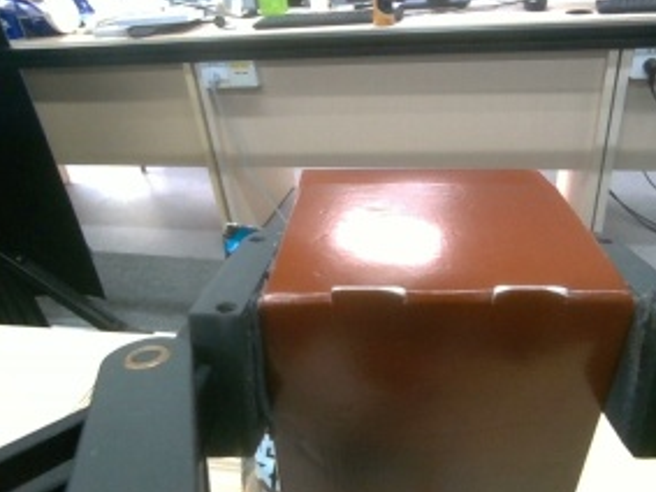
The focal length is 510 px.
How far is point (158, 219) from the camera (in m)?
2.012
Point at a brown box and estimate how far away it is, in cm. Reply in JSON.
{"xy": [448, 302], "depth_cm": 7.1}
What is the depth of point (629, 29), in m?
0.826
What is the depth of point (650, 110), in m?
1.281
